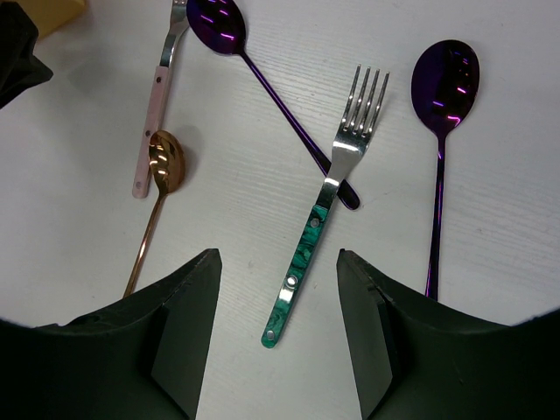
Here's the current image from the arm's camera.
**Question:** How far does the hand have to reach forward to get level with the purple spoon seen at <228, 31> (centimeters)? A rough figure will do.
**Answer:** 19 cm forward.

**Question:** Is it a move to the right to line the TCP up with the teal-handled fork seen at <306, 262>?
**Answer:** Yes.

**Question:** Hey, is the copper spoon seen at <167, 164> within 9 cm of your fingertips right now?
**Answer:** No.

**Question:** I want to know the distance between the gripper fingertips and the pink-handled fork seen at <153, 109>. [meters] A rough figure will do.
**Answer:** Approximately 0.21 m.

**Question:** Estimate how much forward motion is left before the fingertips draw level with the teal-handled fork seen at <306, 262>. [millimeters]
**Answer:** 51 mm along the approach axis.

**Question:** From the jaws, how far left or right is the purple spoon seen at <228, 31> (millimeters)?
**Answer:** About 38 mm left.

